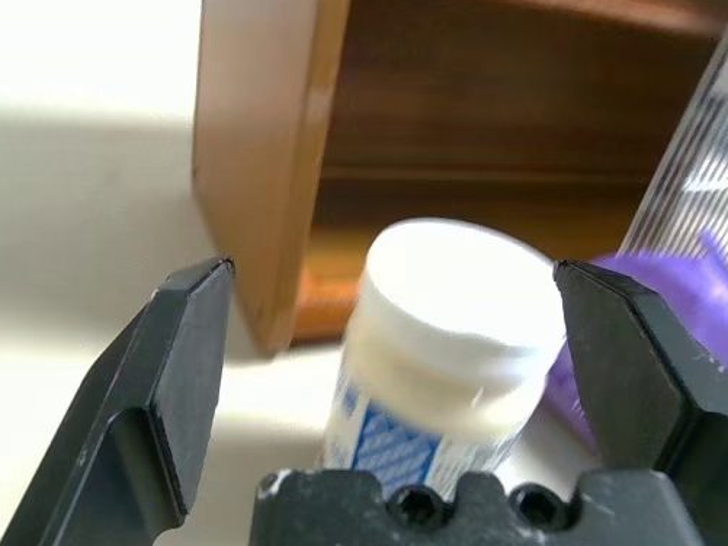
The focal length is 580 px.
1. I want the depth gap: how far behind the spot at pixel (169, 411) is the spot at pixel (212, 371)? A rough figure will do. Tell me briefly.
Looks like 25 mm.
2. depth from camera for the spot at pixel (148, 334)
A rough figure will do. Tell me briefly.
Estimated at 79 mm.
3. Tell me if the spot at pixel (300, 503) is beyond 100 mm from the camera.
No.
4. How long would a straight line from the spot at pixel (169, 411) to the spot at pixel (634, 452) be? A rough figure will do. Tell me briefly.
Close to 64 mm.
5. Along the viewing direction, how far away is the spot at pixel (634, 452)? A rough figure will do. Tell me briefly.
Close to 82 mm.
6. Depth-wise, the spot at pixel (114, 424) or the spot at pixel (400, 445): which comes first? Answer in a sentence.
The spot at pixel (114, 424) is closest.
